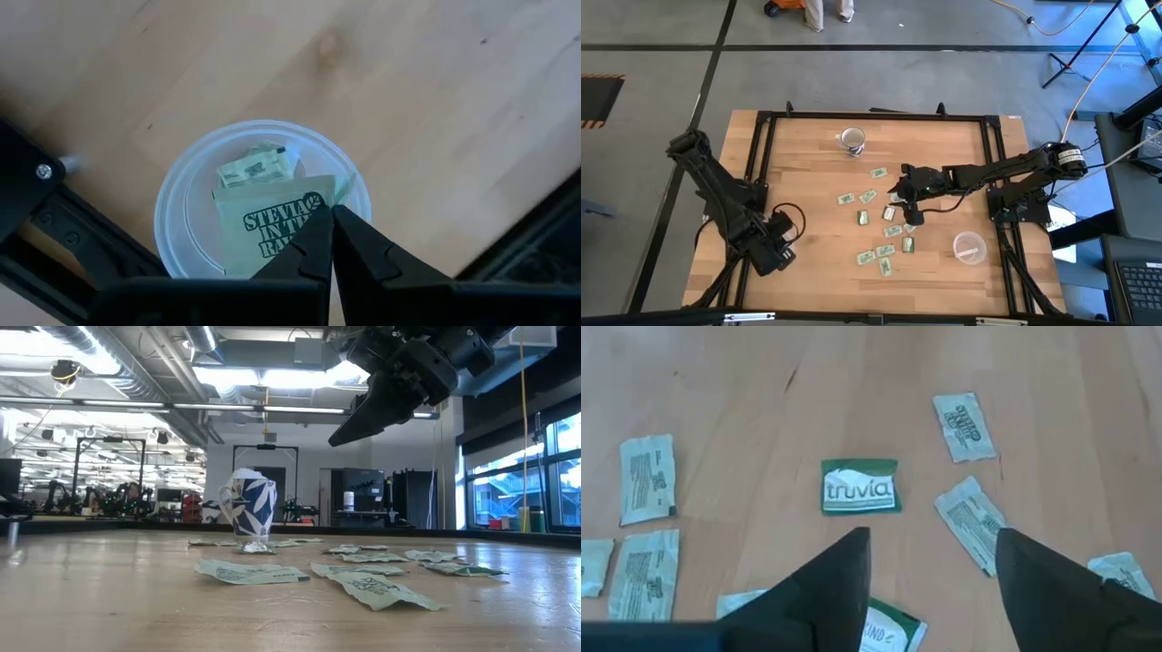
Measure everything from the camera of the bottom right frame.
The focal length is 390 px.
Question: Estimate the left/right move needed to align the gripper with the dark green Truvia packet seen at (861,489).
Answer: Left by 3.2 cm.

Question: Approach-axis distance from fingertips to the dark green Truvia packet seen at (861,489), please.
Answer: 14.4 cm.

